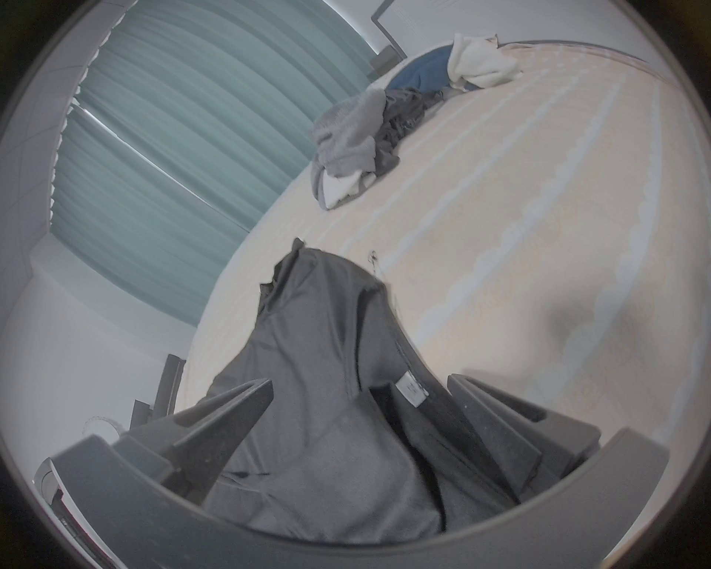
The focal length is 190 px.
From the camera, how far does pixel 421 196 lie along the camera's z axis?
19.9cm

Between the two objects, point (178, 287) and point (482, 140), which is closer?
point (482, 140)

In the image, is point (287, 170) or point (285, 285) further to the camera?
point (287, 170)

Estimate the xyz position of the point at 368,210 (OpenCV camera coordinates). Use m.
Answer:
(0.019, -0.104, 0.258)

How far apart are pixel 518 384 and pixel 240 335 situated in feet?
1.523

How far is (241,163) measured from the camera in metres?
1.138

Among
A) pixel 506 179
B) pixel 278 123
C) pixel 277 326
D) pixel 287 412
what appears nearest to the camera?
pixel 506 179

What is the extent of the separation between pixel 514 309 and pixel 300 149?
5.185ft

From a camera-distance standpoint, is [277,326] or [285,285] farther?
[285,285]

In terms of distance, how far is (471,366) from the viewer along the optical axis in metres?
0.098

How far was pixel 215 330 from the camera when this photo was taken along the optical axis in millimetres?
607

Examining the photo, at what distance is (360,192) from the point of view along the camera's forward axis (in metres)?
0.297

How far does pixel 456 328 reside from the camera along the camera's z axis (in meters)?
0.116

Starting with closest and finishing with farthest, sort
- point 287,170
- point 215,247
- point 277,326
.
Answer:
point 277,326 < point 287,170 < point 215,247

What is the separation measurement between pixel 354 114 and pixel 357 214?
0.165 m

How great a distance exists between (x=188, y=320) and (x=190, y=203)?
1546 mm

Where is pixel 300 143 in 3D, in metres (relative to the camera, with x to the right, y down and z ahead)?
(-0.400, -1.029, 1.175)

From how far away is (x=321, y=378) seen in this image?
0.166m

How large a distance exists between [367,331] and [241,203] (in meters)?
1.655

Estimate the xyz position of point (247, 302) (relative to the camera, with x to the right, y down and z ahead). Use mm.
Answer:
(-278, 43, 452)

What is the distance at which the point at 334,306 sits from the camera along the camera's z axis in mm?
198

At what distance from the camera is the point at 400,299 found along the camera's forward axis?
0.156m

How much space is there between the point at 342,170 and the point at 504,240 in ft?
0.792
